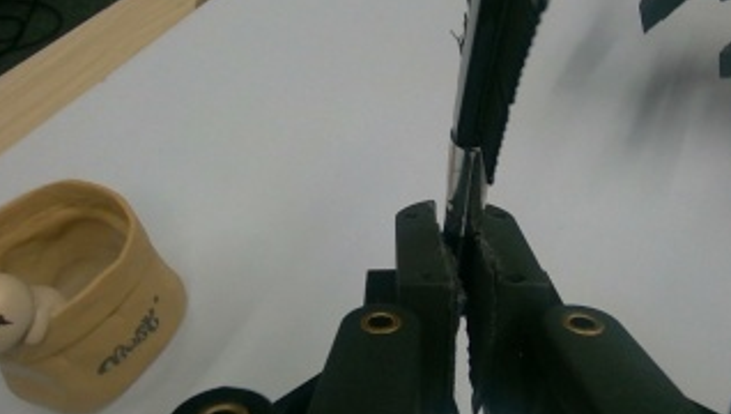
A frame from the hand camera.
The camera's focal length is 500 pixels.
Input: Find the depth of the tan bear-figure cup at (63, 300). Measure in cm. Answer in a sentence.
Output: The tan bear-figure cup at (63, 300) sits 20.4 centimeters from the camera.
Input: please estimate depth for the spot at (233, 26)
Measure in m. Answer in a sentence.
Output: From the viewpoint of this photo, the spot at (233, 26) is 0.432 meters away.
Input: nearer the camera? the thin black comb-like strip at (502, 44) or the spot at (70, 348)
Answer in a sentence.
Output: Comparing the thin black comb-like strip at (502, 44) with the spot at (70, 348), the nearer to the camera is the thin black comb-like strip at (502, 44).
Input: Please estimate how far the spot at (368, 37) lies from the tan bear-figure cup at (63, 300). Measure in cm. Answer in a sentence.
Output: The Euclidean distance from the spot at (368, 37) to the tan bear-figure cup at (63, 300) measures 30.6 centimeters.
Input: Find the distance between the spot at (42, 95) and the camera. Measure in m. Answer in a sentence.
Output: Relative to the camera, the spot at (42, 95) sits at a depth of 0.415 meters.
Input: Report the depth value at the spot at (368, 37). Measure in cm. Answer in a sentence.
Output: The camera is separated from the spot at (368, 37) by 42.1 centimeters.
